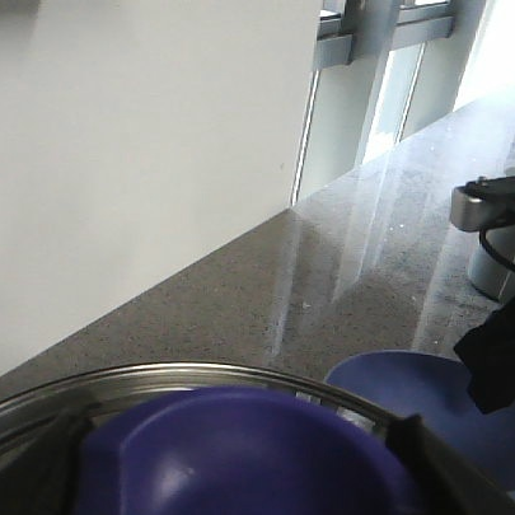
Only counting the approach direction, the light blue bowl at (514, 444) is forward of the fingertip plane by 268 mm.
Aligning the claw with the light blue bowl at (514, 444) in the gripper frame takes 191 mm right and 187 mm down.
